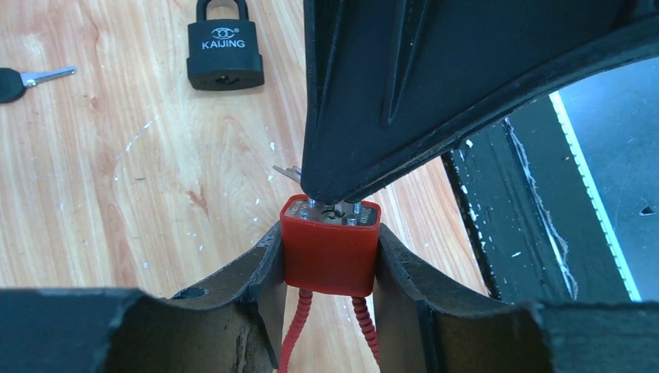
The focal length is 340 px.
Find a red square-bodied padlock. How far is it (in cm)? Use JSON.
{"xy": [330, 233], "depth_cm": 10.7}
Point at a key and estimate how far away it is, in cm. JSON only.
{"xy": [17, 81], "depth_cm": 24.9}
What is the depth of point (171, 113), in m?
0.266
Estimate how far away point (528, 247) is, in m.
0.291
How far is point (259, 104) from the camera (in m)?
0.278
